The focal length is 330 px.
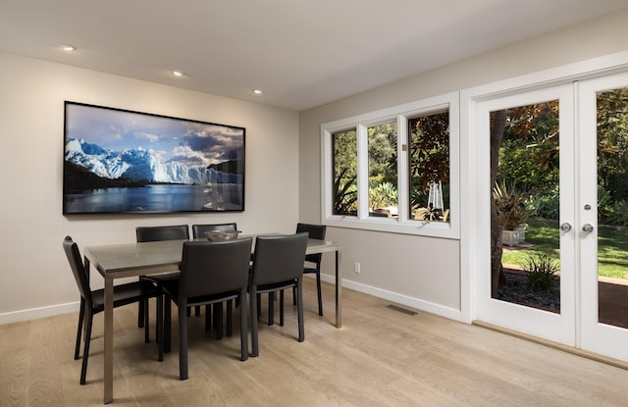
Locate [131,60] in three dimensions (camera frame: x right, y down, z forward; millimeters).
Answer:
(-1779, -1400, 3271)

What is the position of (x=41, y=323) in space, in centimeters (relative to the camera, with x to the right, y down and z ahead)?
(-254, 111, 312)

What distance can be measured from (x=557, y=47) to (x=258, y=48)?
2.47 meters

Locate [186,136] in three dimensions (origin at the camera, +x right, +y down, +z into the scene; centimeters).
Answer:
(-156, -82, 411)

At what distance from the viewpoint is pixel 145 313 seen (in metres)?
2.74

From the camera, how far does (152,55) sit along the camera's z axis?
3162 mm

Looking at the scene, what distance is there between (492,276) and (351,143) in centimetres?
238

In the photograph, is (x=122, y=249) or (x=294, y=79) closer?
(x=122, y=249)

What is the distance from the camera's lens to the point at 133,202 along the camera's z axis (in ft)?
12.2

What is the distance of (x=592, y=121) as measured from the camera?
8.30ft

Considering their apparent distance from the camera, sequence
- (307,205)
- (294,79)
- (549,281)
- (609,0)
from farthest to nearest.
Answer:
(307,205)
(294,79)
(549,281)
(609,0)

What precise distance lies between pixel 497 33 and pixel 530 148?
3.25 feet

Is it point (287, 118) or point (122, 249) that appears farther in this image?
point (287, 118)

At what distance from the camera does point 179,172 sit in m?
4.05

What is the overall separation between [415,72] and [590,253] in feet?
7.50

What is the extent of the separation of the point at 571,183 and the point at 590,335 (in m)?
1.16

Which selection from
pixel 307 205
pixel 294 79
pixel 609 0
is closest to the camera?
pixel 609 0

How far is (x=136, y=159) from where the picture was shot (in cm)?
374

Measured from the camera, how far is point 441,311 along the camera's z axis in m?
3.36

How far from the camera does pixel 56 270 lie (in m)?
3.36

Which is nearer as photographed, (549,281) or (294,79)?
(549,281)

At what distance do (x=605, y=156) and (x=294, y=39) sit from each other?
259cm

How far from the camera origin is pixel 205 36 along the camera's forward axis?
281 cm
